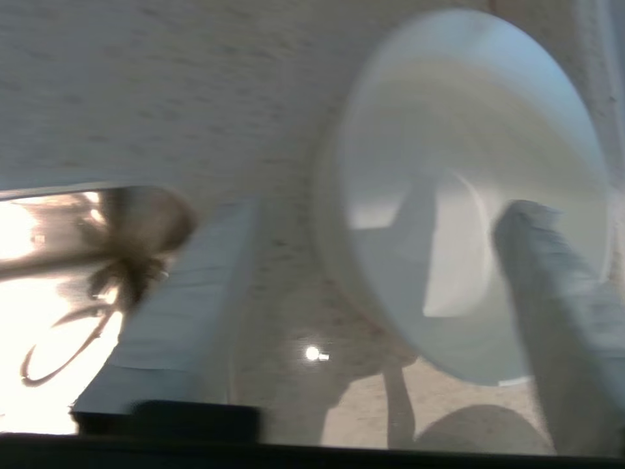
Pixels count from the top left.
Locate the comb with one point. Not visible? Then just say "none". none
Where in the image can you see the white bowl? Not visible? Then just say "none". 476,195
